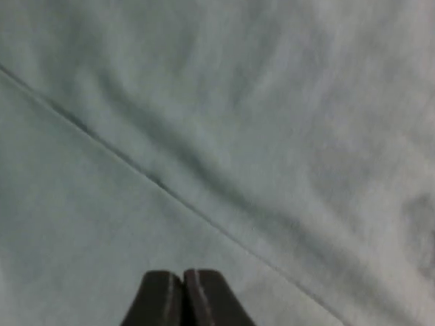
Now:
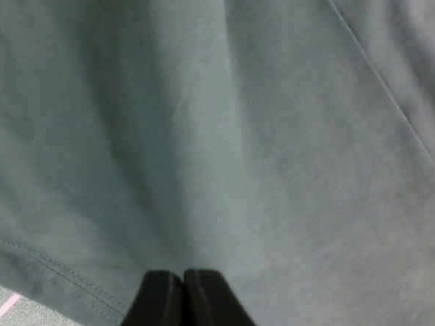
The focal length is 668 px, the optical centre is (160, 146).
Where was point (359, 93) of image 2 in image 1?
[103, 178]
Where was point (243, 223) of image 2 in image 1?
out of view
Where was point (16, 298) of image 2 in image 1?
out of view
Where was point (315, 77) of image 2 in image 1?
[55, 179]
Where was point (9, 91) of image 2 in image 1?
out of view
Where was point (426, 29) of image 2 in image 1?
[145, 93]
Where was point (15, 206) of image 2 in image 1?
out of view
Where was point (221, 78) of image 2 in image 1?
out of view
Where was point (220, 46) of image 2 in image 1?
out of view
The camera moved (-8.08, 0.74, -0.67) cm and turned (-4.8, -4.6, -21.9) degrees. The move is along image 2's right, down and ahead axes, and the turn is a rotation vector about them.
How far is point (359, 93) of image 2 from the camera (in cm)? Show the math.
Match in image 1: (103, 178)
Lens distortion: small
Without the rotation = (103, 178) rotated by (4.8, 4.6, 21.9) degrees = (158, 110)
Shift in x = 158 - 359 = -201 px
Pixels from centre = 158 - 160 = -2 px
Depth = (focal length · move right - pixels from centre · move ahead) / shift = (668 · (-8.08) - (-2) · (-0.67)) / (-201) = (-5397.44 - 1.34) / (-201) = -5398.78 / (-201) = 26.9 cm
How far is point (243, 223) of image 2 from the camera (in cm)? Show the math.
Match in image 1: out of view, so can't triangulate
Estimated depth ≈ 25.4 cm
